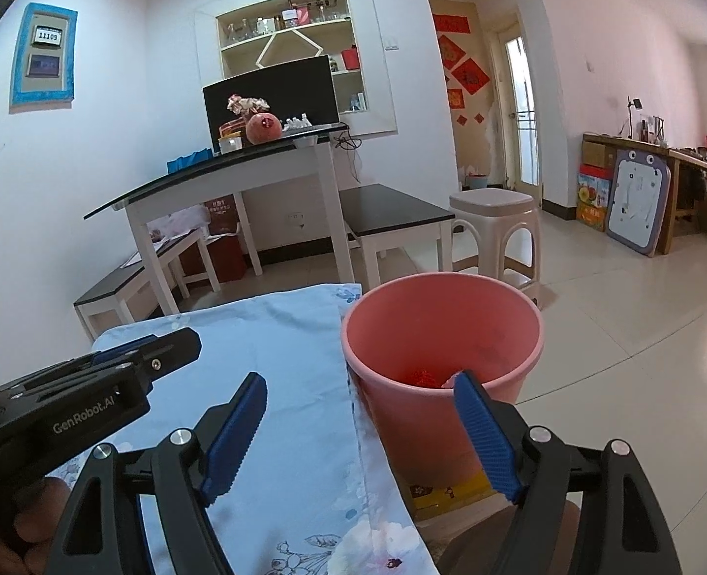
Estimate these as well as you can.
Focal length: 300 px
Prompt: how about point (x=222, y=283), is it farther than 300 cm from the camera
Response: No

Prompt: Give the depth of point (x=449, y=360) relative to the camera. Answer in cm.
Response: 43.5

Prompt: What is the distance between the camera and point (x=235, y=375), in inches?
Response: 13.3

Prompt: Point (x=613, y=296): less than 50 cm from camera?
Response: No

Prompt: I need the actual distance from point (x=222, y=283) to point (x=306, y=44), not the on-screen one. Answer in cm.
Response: 170.7

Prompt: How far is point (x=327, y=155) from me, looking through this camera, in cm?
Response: 70.5

